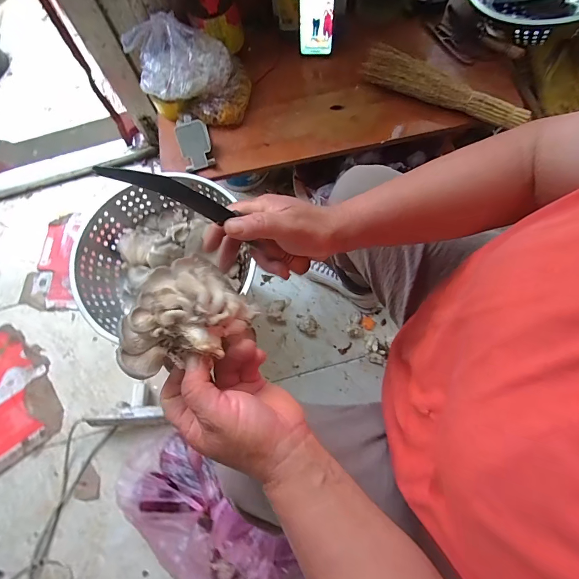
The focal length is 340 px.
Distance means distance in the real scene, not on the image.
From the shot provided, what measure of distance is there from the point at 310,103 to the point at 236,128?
17.5 centimetres

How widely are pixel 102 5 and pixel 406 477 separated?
3.275 ft

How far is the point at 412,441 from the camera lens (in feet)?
1.126

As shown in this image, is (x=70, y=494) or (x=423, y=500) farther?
(x=70, y=494)

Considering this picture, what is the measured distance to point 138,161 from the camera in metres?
1.055

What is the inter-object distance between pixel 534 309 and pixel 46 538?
1.031 metres

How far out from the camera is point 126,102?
2.884 feet

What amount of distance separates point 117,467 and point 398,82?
1069 millimetres

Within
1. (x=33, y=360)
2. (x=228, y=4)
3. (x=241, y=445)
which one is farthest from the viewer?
(x=33, y=360)

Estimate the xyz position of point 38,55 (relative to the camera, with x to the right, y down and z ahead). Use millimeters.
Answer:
(-1205, -1125, 1530)

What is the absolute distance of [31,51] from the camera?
1538 mm

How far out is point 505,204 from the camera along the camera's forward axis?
1.074 ft

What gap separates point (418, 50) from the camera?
76.8 cm

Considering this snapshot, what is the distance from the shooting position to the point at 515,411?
213 millimetres

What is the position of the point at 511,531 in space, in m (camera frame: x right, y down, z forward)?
(0.126, 0.137, 0.201)

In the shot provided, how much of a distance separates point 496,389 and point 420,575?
0.471 feet

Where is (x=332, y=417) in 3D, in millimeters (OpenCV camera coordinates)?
(51, 154, 415)

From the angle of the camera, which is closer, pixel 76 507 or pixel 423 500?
pixel 423 500

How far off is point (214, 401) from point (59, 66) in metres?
1.985

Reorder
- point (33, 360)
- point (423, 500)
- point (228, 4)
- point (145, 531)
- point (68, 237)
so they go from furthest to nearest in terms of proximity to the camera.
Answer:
point (68, 237)
point (33, 360)
point (228, 4)
point (145, 531)
point (423, 500)

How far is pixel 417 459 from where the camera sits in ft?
1.077

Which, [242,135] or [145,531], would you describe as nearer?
[145,531]

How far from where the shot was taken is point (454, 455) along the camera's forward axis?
24.5cm
